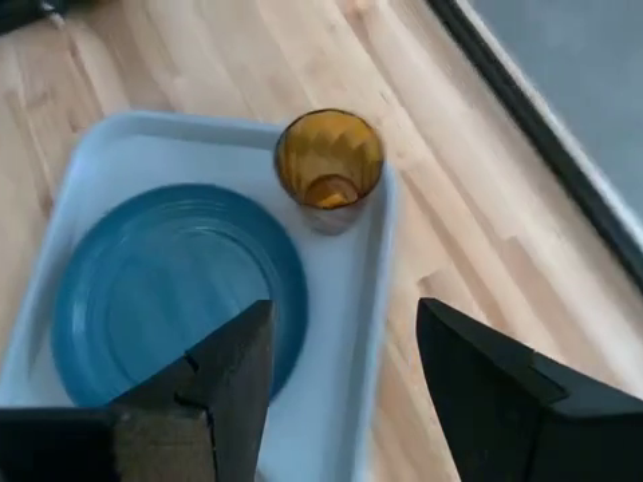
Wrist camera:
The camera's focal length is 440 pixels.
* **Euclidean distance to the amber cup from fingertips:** 32.1 cm
